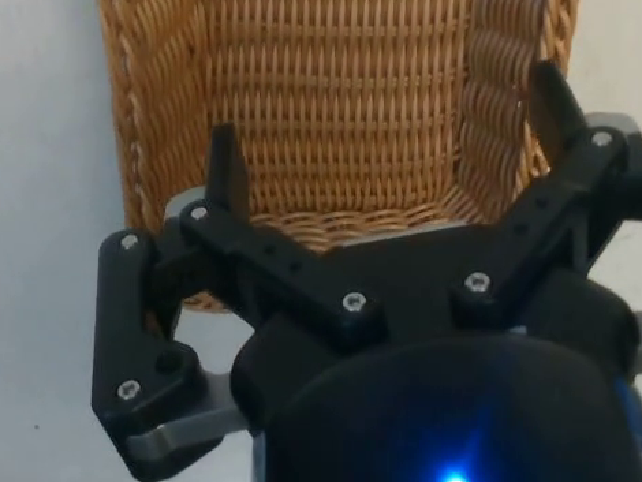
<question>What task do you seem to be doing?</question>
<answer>The gripper is positioned over a wicker basket, perhaps to place something in it or take something out.</answer>
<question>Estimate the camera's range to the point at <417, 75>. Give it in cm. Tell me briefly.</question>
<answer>Roughly 40.2 cm.</answer>
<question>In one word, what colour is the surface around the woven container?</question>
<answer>White</answer>
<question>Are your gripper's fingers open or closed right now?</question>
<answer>Open</answer>
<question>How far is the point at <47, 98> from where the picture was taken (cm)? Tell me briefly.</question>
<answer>The depth is 41.9 cm.</answer>
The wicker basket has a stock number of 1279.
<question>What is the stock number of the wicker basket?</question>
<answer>1279</answer>
